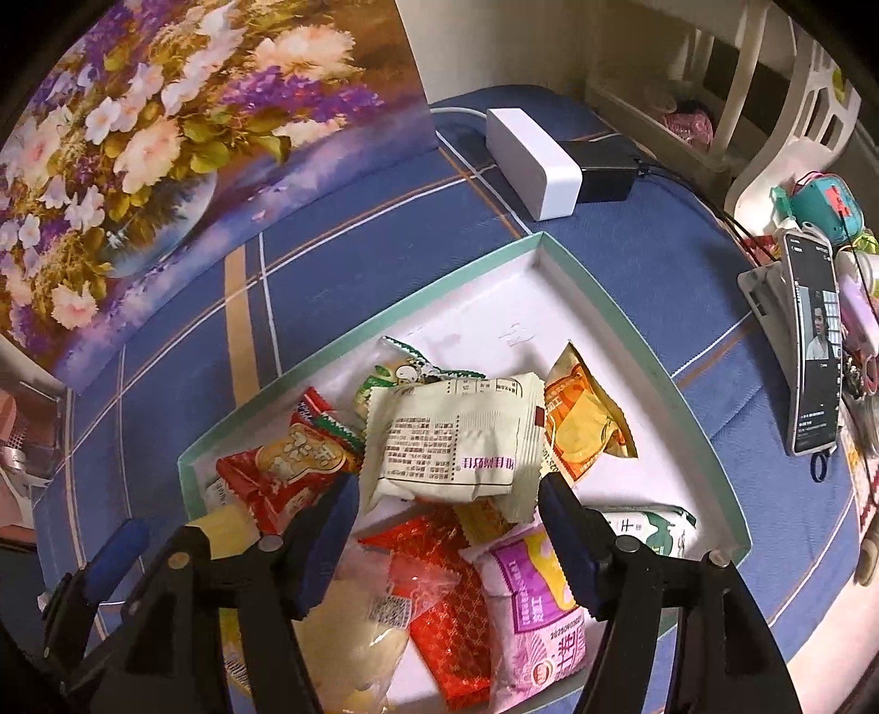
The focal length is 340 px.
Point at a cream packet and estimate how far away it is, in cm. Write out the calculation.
Location: (456, 440)
Endpoints: (448, 502), (456, 379)
Apparent size = √((456 − 448)² + (502 − 379)²) = 123 px
Physical size ≈ 5.2 cm
Distance from the camera = focal length × physical size / apparent size = 340 × 5.2 / 123 = 14.4 cm
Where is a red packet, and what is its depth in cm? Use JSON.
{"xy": [279, 479], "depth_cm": 14.1}
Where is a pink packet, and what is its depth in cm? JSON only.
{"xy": [538, 625], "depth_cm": 10.4}
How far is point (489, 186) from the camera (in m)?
0.242
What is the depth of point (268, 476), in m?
0.144
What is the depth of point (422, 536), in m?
0.162
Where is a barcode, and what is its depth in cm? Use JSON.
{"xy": [391, 611], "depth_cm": 11.2}
